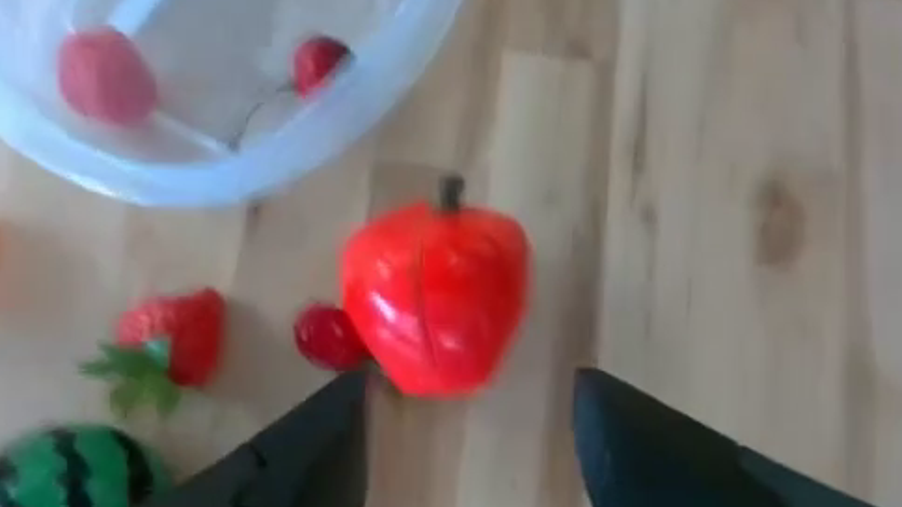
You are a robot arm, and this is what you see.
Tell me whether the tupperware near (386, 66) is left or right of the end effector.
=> left
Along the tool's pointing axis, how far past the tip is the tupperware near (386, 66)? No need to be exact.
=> 15cm
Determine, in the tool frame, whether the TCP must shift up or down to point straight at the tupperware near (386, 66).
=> up
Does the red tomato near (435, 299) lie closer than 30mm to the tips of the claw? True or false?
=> false
